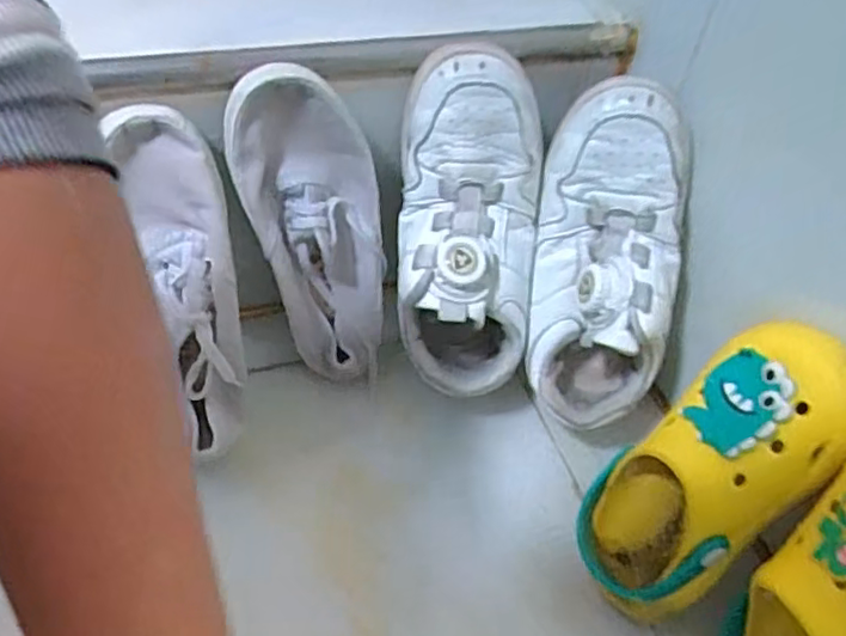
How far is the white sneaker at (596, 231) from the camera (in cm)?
43.8
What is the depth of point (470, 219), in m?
0.409
